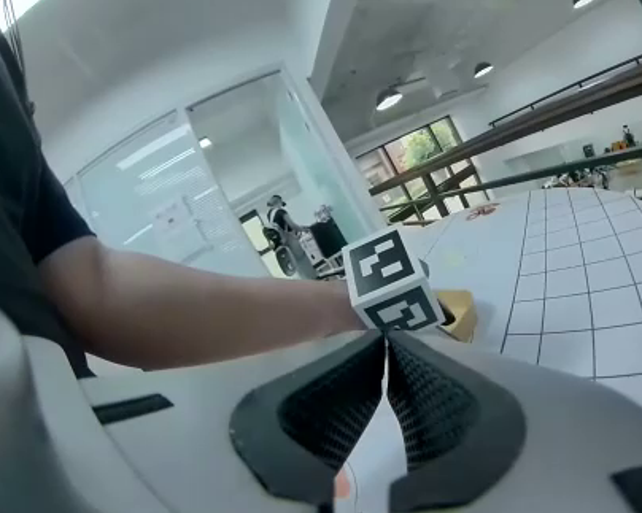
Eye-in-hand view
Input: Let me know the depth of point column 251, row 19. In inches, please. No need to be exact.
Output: ~65 inches
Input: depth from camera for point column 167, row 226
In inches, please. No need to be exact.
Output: ~71 inches
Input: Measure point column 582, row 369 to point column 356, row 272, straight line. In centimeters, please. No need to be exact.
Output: ~26 centimeters
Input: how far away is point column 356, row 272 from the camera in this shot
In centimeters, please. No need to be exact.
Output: ~21 centimeters
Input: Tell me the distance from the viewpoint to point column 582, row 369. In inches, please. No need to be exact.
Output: ~6 inches
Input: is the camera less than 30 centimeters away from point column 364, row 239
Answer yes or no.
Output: Yes
